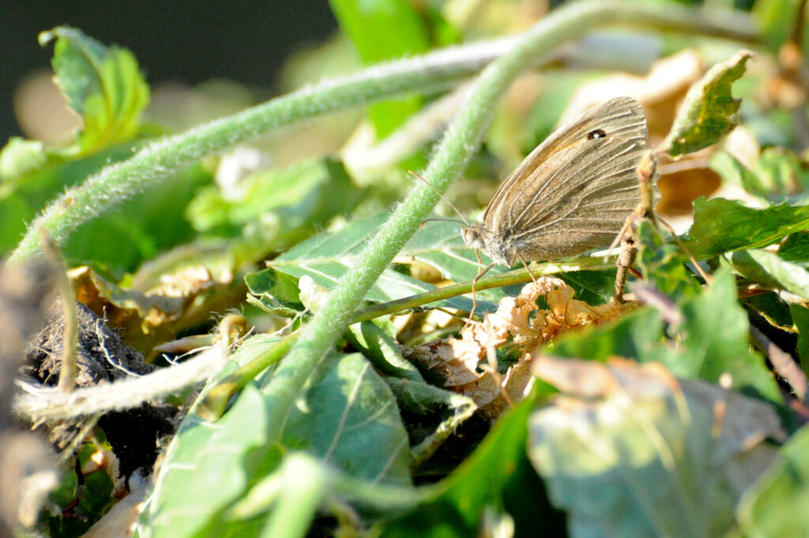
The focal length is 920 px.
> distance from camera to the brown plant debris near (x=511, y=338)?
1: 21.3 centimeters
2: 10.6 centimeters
2
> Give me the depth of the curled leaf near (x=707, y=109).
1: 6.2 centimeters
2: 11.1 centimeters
2
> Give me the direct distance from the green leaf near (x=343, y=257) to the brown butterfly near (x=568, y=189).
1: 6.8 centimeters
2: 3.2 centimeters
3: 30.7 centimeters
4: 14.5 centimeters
2
